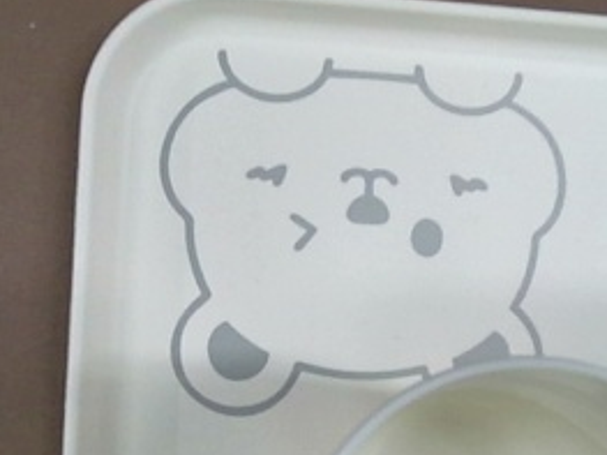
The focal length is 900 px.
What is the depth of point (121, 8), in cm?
22.4
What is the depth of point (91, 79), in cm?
21.1
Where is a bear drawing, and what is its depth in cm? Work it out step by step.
Location: (363, 234)
Opposite edges: (183, 229), (548, 229)
Apparent span = 548 − 183 = 365 px
True span ≈ 9.3 cm
Depth = focal length × true span / apparent span = 900 × 9.3 / 365 = 22.9 cm
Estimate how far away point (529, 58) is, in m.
0.23
